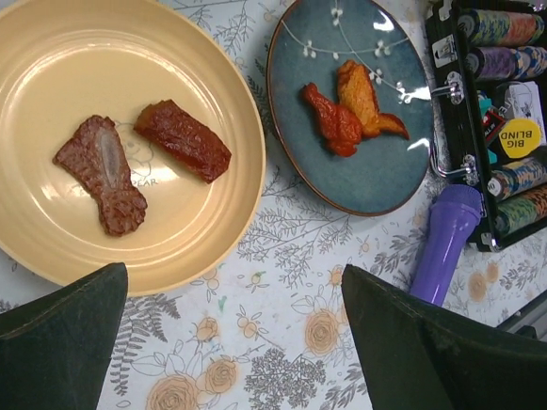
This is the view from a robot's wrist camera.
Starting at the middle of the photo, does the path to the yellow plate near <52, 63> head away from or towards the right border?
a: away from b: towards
a

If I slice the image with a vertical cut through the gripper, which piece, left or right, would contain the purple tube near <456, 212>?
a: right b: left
a

